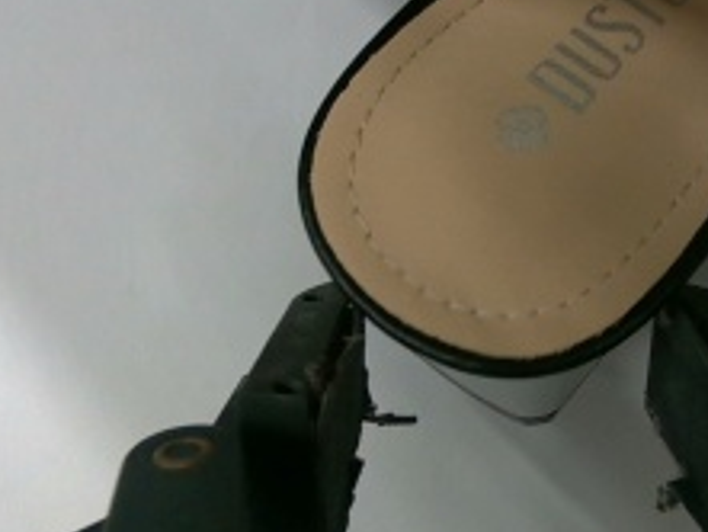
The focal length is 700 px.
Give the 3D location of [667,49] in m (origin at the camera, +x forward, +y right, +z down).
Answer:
(0.086, 0.041, -0.028)

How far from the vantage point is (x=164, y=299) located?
168mm

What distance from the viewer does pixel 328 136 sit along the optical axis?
8.6cm

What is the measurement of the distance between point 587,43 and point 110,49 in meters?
0.13

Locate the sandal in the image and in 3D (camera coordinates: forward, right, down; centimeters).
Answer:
(539,145), at (8.3, 2.3, -1.5)

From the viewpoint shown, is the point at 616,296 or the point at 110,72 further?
the point at 110,72

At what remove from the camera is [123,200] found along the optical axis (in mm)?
175

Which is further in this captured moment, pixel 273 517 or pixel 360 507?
pixel 360 507

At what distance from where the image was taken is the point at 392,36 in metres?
0.09

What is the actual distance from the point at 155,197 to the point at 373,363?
6.6cm

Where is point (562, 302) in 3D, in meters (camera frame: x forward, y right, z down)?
(0.075, 0.023, 0.004)

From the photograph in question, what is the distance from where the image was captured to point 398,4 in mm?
167

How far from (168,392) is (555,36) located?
0.12 metres

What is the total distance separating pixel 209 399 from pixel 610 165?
0.361 ft

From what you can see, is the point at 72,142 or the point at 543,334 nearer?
the point at 543,334

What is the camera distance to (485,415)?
14.6cm

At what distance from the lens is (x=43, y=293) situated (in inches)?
6.92

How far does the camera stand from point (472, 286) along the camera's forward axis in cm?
7.7
